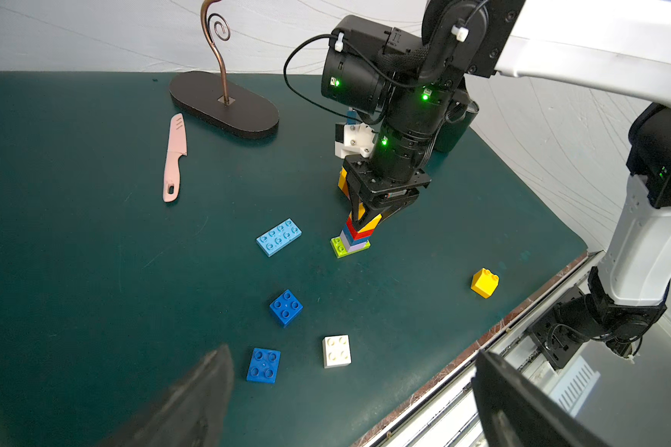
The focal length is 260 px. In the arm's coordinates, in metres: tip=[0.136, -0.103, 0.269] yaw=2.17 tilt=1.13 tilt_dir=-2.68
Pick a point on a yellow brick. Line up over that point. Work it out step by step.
Yellow brick: pixel (485, 280)
Where the gripper would land: (289, 406)
Error right in the image ≈ 0.310 m
Error up in the image ≈ 0.173 m
Image right, in the arm's axes = (cos(yaw), sin(yaw)) = (cos(2.17), sin(2.17)) = (-0.564, 0.826)
Image up, in the arm's axes = (-sin(yaw), cos(yaw)) = (-0.826, -0.564)
Move = error right × image right + error up × image up = 0.310 × (-0.564, 0.826) + 0.173 × (-0.826, -0.564) = (-0.318, 0.158) m
New position = tip + move = (0.136, -0.103) + (-0.318, 0.158) = (-0.182, 0.055) m
Distance to move = √((-0.318)² + 0.158²) = 0.355 m
Already lined up (within 0.02 m)? 0.355 ≥ 0.02, so no
